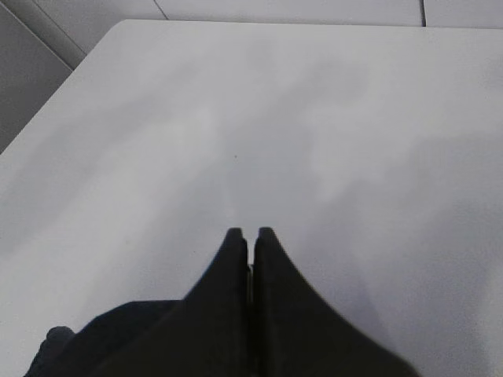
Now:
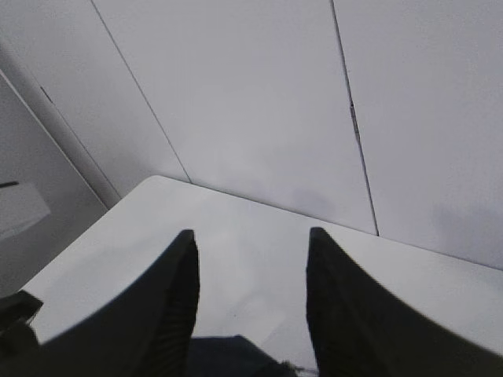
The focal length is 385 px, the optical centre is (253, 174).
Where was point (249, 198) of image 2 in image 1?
[241, 20]
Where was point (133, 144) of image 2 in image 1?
out of view
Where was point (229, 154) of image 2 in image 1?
out of view
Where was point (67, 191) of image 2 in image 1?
[37, 69]
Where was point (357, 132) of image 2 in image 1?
out of view
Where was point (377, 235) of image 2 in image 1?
[423, 25]
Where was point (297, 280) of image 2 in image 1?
[313, 103]
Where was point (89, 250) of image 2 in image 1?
[56, 116]
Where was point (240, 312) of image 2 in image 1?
[241, 152]
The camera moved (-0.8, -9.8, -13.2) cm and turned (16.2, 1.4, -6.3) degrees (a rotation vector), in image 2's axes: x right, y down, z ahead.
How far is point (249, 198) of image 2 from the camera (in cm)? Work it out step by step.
Match in image 1: (241, 20)
Lens distortion: small
Without the rotation = (241, 20) rotated by (-16.2, -1.4, 6.3) degrees = (243, 135)
Parallax in y = 135 - 198 = -63 px
Pixels from centre = 135 - 174 = -39 px
Depth = (focal length * move down - pixels from centre * move ahead) / parallax = (385 * (-9.8) - (-39) * (-13.2)) / (-63) = (-3773 - 514.8) / (-63) = -4287.8 / (-63) = 68.1 cm
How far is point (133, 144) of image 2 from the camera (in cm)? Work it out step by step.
Match in image 1: out of view, so can't triangulate
Depth by eye ~ 84.1 cm
